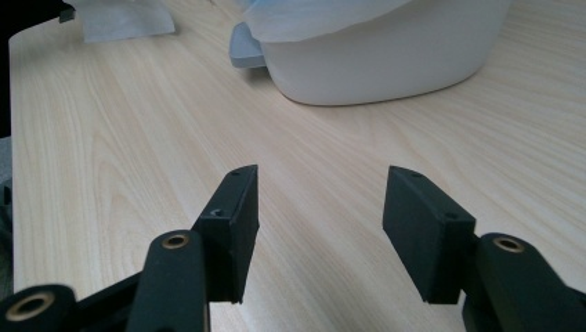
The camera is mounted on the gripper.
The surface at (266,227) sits 0.177 meters from the camera.
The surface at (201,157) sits 0.224 meters from the camera.
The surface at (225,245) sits 0.072 meters from the camera.
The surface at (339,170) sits 0.195 meters from the camera.
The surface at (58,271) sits 0.180 meters from the camera.
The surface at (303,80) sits 0.220 meters from the camera.
